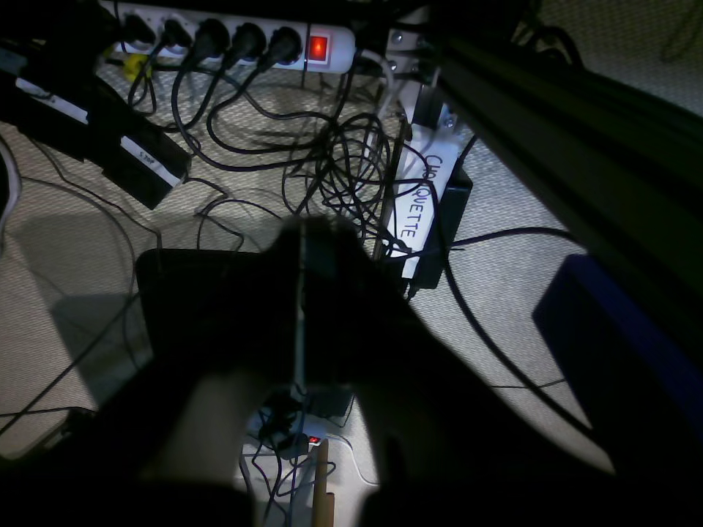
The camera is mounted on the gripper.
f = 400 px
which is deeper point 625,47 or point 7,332 point 7,332
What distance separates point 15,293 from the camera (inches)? approx. 29.4 in
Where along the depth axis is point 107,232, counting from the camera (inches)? approx. 27.0 in
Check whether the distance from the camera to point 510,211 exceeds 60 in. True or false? false
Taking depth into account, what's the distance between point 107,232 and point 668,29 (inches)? approx. 37.0 in
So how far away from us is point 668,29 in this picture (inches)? approx. 23.6 in
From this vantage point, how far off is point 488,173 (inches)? approx. 27.7 in
